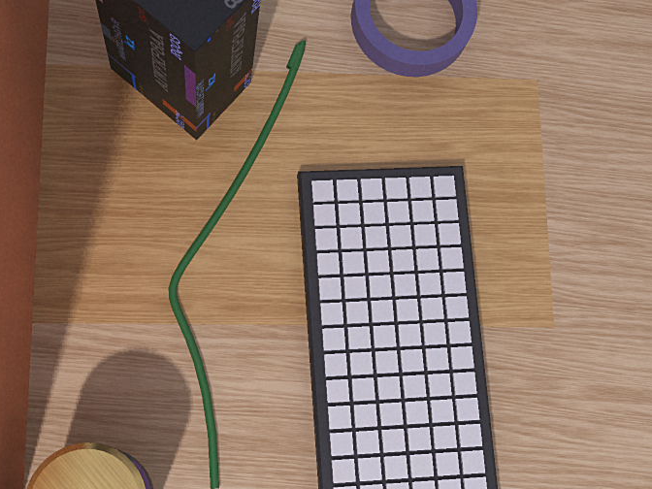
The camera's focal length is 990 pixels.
> Distance of the surface at (23,94) from the lens (inches)?
Looks like 26.7 inches.
> how far away is the keyboard near (394,330) from the camera in this shot
I need it in inches.
It's about 28.9 inches away.
> How far does the camera sit from the surface at (468,281) (inches)?
The camera is 29.7 inches from the surface at (468,281).
> Work out how far the keyboard near (394,330) is from the surface at (31,261). I need it in inches.
My estimate is 10.7 inches.
> What's the range from the camera to the surface at (356,256) (inches)?
It's about 29.3 inches away.
> Is the distance from the camera to the surface at (14,244) smaller than the distance from the camera to the surface at (593,277)? Write 1 for yes and 0 for no.
1
> For this image, determine the depth of the surface at (31,261). I need it in inches.
That's 28.2 inches.
